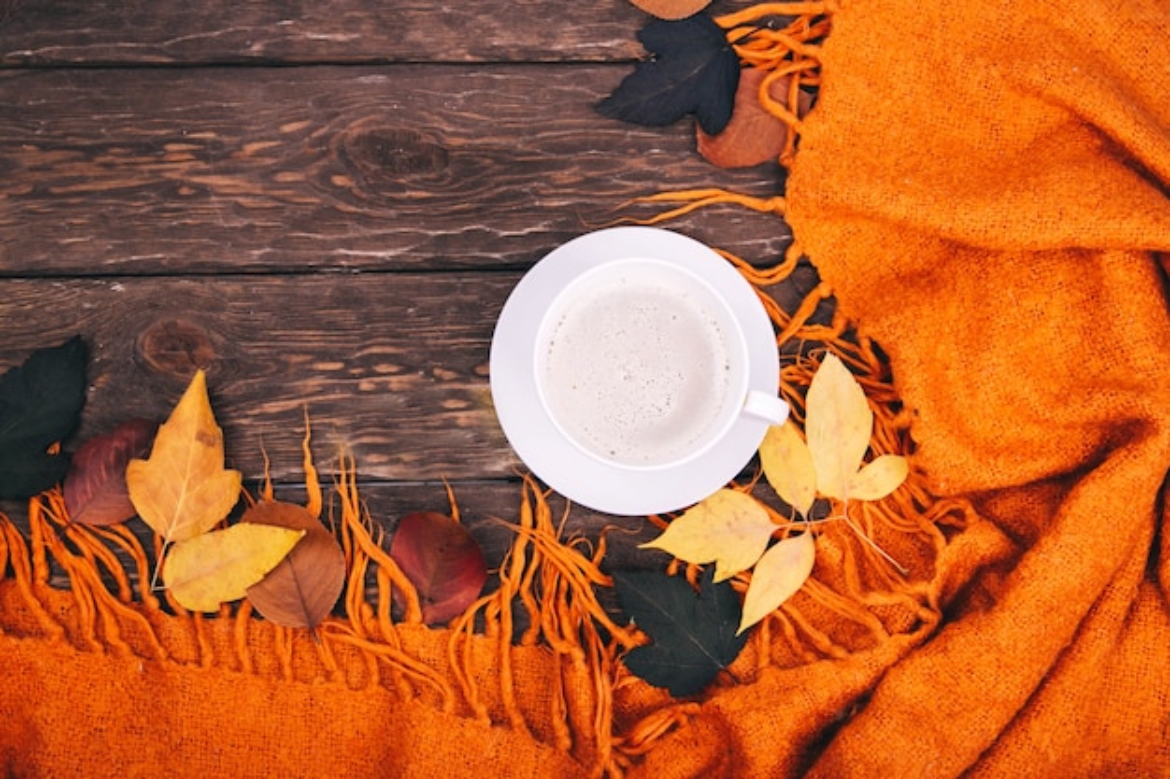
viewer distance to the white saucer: 71.2 cm
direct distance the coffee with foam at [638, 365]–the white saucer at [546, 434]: 6.3 cm
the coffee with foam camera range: 68.7 cm
